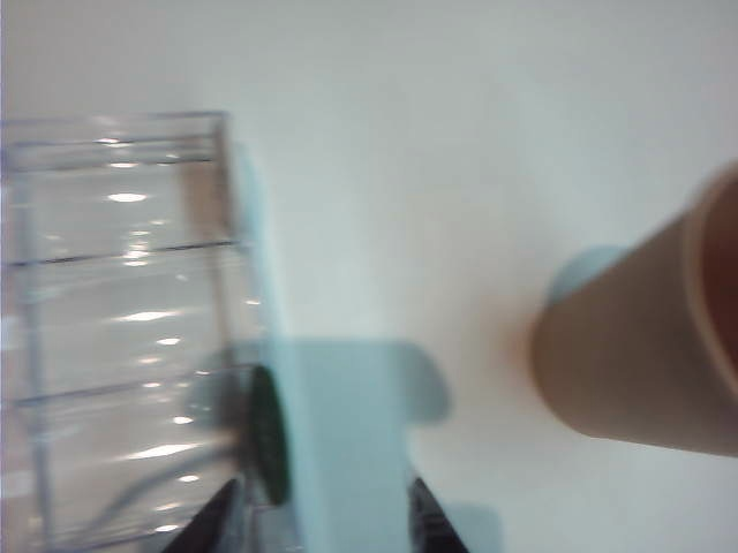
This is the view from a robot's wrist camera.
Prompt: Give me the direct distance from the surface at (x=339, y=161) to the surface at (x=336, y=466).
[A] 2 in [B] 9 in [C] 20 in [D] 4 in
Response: [D]

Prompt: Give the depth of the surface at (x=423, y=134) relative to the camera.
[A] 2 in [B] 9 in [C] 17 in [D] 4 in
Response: [B]

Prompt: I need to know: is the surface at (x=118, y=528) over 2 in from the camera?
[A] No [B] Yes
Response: [B]

